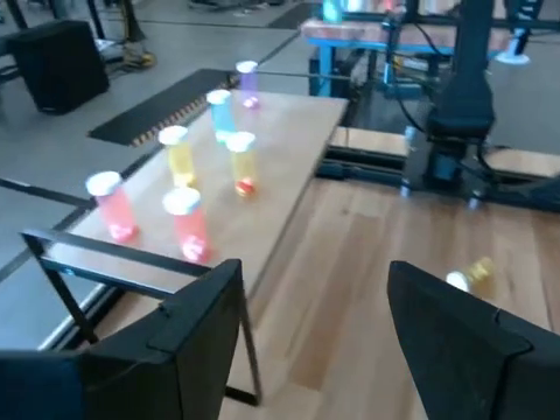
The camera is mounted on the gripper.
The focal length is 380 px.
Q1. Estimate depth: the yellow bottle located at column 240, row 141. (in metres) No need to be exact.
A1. Depth: 0.36 m.

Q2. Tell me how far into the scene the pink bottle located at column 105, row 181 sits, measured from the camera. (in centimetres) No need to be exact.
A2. It's about 31 cm away.

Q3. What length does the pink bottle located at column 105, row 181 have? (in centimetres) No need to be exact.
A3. Looks like 6 cm.

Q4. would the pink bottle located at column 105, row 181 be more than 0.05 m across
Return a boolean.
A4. False

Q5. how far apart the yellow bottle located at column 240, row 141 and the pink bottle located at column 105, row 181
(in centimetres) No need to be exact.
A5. roughly 12 cm

